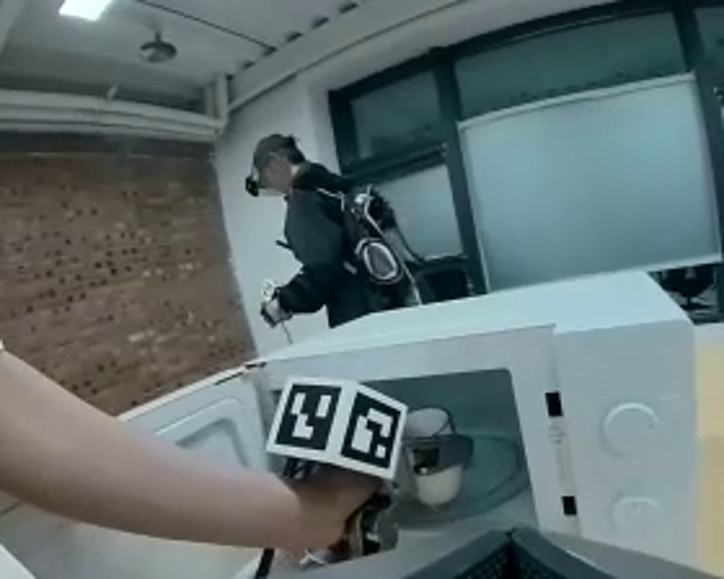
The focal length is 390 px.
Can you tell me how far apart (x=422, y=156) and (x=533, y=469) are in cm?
276.0

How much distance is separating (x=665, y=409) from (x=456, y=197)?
2.608 metres

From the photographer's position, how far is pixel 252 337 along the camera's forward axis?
3.628 meters

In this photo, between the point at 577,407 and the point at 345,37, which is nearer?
the point at 577,407

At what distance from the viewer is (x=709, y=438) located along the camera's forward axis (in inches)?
14.32

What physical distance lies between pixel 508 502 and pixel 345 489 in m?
0.182

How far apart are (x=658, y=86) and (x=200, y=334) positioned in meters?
3.695

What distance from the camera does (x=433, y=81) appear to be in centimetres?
272.9

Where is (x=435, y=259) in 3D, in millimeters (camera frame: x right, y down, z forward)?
(518, -221, 2830)

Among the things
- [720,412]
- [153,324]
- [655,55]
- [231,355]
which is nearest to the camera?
[720,412]

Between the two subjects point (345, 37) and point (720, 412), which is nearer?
point (720, 412)

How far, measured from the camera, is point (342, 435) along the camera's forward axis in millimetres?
294

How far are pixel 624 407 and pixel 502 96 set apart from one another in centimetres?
275.5

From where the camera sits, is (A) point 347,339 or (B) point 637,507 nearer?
(B) point 637,507

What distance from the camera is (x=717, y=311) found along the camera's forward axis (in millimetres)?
1742

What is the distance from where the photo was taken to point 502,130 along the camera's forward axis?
2447 mm

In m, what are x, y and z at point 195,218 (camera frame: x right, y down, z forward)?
(-1.371, -0.583, 3.371)

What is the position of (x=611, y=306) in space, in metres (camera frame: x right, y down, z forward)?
(0.197, 0.009, 0.270)

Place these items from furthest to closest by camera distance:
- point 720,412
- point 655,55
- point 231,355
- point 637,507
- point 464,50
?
point 231,355 → point 464,50 → point 655,55 → point 720,412 → point 637,507

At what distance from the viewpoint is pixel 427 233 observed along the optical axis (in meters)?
2.866

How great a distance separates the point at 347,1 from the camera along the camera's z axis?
2.455 m

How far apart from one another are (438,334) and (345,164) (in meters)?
3.033

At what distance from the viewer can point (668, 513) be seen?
0.625 ft
